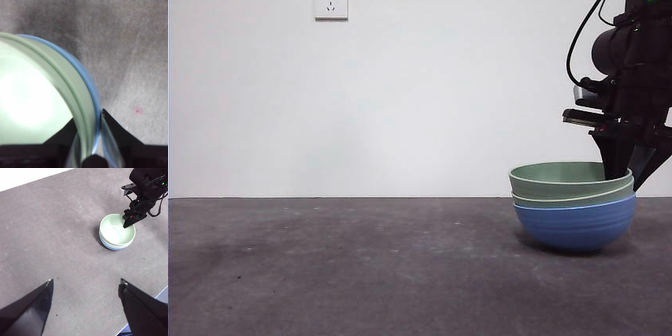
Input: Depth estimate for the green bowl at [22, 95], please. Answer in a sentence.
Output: The depth is 158 mm.
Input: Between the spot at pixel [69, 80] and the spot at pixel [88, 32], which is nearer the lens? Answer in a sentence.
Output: It's the spot at pixel [69, 80].
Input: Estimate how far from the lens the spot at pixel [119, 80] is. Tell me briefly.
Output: Close to 180 mm.
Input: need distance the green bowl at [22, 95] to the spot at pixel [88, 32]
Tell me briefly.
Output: Around 95 mm, point to point.
